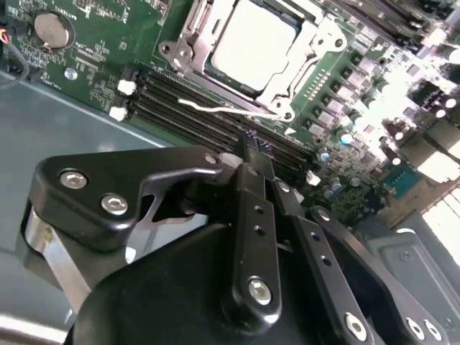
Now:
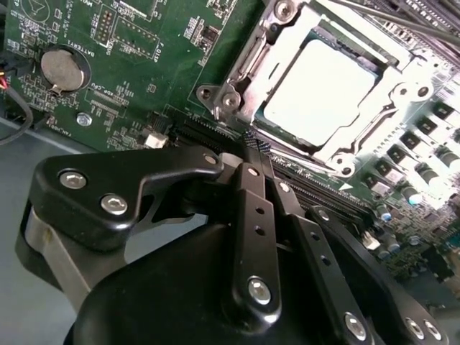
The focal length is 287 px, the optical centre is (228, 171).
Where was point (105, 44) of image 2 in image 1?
[84, 9]
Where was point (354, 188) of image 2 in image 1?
[297, 132]
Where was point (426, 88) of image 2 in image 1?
[341, 40]
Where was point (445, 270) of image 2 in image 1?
[379, 205]
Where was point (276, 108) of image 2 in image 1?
[221, 58]
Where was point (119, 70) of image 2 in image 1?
[97, 30]
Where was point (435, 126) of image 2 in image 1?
[352, 71]
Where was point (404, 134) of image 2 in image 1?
[331, 82]
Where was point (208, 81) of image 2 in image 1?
[167, 38]
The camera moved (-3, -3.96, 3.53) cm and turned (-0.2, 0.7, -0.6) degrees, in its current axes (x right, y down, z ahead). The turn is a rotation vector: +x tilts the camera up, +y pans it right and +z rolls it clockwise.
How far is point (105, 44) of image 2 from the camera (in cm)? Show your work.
In image 1: (84, 9)
Lens distortion: small
Without the rotation = (84, 9) rotated by (0.2, -0.7, 0.6) degrees = (81, 5)
Shift in y = 5 − 44 = -39 px
Pixels from centre = 5 − 171 = -166 px
Depth = (focal length × move down − pixels from centre × move ahead) ÷ shift = (287 × (-3.96) − (-166) × 3.53) ÷ (-39) = (-1136.52 − (-585.98)) ÷ (-39) = -550.54 ÷ (-39) = 14.1 cm
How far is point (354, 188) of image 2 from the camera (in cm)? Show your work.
In image 1: (297, 132)
Lens distortion: small
Without the rotation = (297, 132) rotated by (0.2, -0.7, 0.6) degrees = (294, 132)
Shift in x = 294 − 354 = -60 px
Pixels from centre = 294 − 228 = 66 px
Depth = (focal length × move right − pixels from centre × move ahead) ÷ shift = (287 × (-3) − 66 × 3.53) ÷ (-60) = (-861 − 232.98) ÷ (-60) = -1093.98 ÷ (-60) = 18.2 cm
